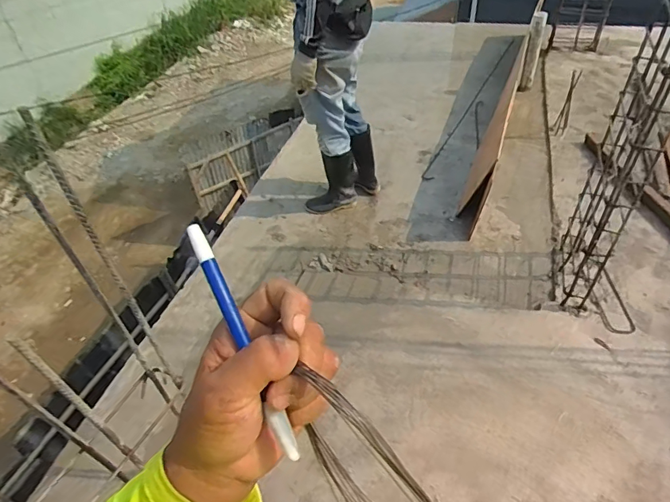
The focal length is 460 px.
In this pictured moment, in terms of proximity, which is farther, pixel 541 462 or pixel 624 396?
pixel 624 396

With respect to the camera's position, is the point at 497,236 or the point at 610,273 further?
the point at 497,236

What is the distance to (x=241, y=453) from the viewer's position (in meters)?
0.254

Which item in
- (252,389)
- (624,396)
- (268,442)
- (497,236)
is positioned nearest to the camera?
(252,389)

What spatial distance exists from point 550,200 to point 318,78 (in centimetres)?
140.5

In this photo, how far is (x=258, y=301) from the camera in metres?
0.267

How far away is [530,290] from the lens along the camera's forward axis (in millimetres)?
1908

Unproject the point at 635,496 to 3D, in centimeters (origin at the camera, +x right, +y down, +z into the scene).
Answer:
(87.3, 71.3, 132.2)

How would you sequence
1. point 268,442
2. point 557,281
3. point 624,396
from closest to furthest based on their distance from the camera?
1. point 268,442
2. point 624,396
3. point 557,281

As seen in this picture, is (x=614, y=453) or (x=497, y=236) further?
(x=497, y=236)

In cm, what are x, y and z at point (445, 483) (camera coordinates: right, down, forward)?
(33.8, 71.0, 138.6)

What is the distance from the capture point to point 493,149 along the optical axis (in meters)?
2.177

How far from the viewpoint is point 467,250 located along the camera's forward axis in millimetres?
2122

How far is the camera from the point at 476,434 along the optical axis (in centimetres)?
147.2

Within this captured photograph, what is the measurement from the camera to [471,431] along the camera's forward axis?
4.859ft

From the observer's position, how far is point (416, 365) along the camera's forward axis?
5.479 ft

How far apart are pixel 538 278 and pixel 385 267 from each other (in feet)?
2.192

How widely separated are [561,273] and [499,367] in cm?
56.5

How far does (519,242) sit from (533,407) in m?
0.880

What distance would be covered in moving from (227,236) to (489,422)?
5.355 feet

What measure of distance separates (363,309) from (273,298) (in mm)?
1652

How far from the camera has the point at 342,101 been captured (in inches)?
79.33

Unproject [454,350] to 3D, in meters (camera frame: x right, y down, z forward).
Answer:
(0.449, 0.376, 1.710)
